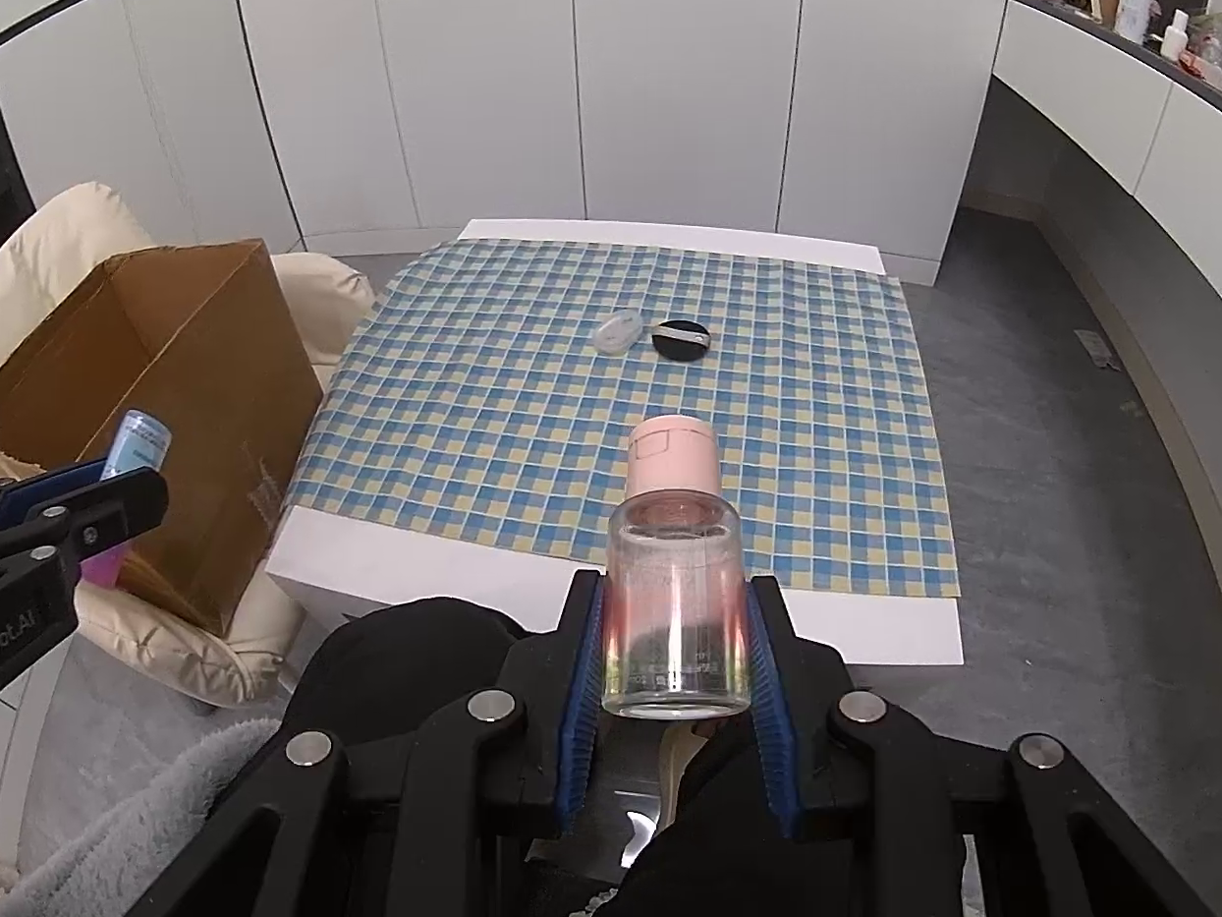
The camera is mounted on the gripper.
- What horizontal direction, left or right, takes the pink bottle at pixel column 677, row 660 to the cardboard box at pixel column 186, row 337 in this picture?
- Left
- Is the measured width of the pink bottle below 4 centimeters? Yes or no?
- Yes
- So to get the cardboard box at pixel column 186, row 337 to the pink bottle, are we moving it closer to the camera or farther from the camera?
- Closer
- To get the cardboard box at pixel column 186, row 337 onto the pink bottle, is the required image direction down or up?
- Down
